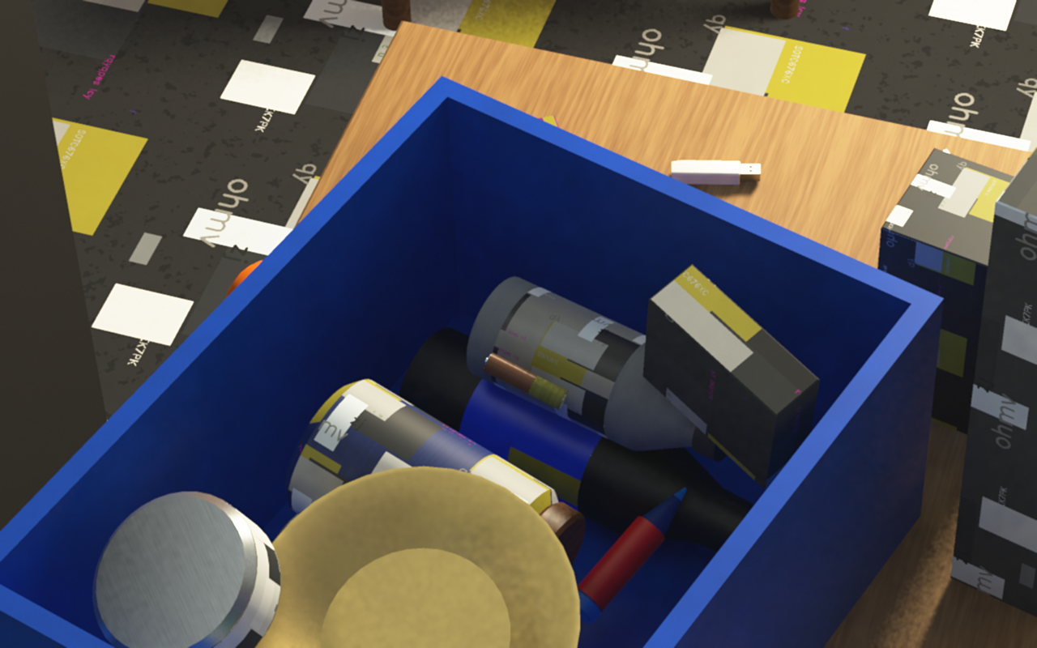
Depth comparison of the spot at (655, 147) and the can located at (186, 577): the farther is the spot at (655, 147).
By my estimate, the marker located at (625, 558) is five feet from the camera.
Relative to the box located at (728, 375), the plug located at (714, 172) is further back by one foot.
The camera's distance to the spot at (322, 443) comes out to five feet.
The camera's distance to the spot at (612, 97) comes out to six feet.
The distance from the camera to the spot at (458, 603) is five feet.
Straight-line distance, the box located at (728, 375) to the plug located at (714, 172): one foot.
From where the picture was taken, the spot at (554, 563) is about five feet away.
